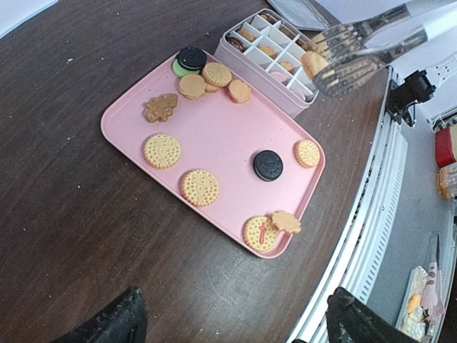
Prompt: I wonder which is closer to the gripper fingertips, the pink tray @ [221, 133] or the round golden cookie @ [162, 151].
[A] the pink tray
[B] the round golden cookie
Response: [B]

